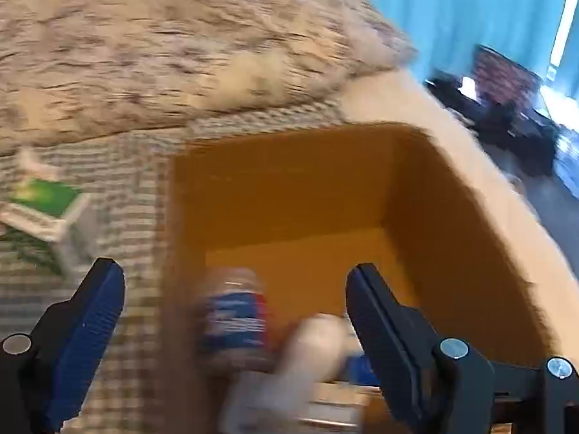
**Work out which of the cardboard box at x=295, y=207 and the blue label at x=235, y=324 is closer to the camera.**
the blue label

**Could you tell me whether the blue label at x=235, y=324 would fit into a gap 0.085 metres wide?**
yep

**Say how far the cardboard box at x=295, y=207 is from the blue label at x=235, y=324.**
approximately 14.1 centimetres

